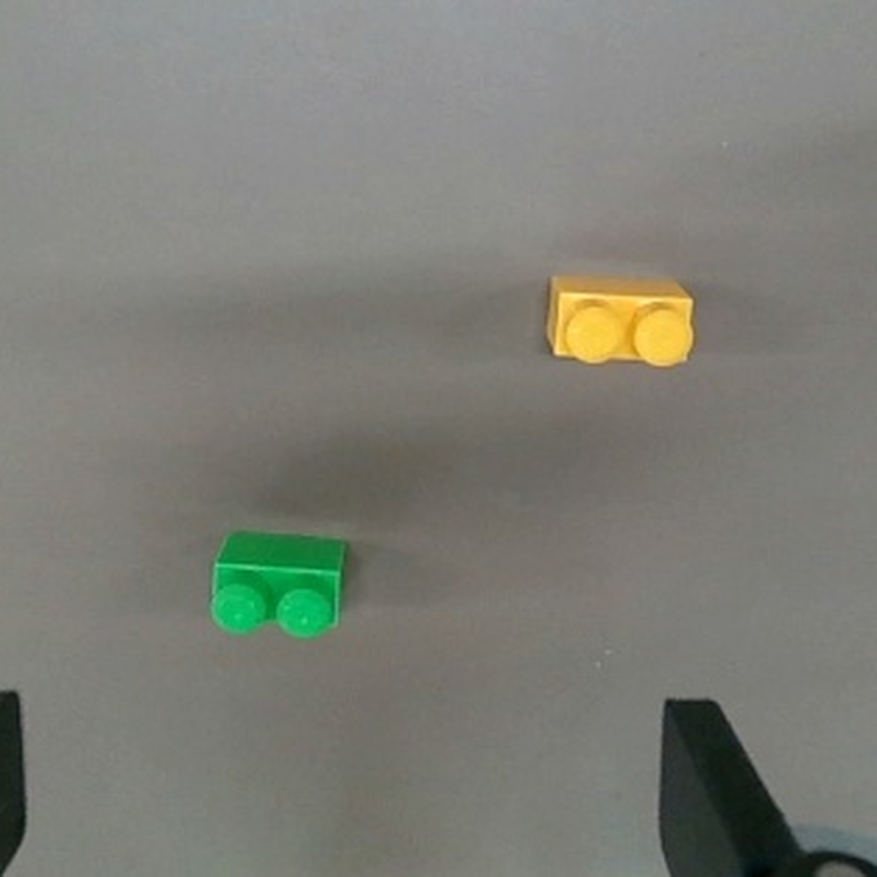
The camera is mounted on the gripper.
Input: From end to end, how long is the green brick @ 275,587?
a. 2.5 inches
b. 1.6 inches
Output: a
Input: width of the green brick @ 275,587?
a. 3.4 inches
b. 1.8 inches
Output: b
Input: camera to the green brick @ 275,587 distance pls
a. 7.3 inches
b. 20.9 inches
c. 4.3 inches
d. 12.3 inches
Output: b
